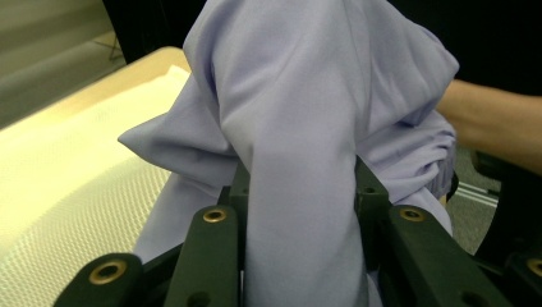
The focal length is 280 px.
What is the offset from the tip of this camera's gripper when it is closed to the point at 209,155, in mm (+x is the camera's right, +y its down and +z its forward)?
(-36, -7, 5)

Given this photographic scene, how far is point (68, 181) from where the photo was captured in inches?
12.91

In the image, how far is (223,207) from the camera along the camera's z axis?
76mm

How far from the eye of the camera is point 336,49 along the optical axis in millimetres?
89

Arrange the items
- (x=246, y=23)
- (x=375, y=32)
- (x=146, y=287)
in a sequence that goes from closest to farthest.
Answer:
(x=146, y=287)
(x=246, y=23)
(x=375, y=32)

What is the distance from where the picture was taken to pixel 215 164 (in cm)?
12.0

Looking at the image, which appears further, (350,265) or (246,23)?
(246,23)

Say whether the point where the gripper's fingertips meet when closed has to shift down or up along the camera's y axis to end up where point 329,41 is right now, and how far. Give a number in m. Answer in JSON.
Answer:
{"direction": "up", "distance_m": 0.043}

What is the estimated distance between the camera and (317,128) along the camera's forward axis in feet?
0.256

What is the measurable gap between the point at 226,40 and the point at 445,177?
0.476 feet

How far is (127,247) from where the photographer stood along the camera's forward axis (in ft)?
0.826

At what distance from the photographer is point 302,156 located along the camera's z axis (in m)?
0.075

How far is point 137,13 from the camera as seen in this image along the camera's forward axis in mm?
1180

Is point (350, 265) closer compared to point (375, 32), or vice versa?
point (350, 265)

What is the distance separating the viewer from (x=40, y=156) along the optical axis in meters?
0.347

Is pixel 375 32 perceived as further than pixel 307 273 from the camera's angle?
Yes

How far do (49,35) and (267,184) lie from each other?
1571 mm

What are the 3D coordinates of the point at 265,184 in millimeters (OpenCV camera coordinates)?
(-2, 8, 75)

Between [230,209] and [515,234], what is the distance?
0.486m

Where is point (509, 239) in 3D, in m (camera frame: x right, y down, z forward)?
(0.347, 0.125, 0.401)

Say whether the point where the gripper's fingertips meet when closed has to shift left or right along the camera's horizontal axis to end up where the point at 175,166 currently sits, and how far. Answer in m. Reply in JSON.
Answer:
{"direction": "left", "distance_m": 0.051}

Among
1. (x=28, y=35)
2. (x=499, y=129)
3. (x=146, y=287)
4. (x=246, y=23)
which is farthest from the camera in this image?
(x=28, y=35)

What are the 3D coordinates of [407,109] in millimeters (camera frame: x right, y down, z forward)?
(63, -20, 127)

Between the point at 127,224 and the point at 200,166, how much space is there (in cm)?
19.4

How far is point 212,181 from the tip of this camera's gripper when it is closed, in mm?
37

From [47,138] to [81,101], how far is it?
88 millimetres

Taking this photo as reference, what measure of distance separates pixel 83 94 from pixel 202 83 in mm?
440
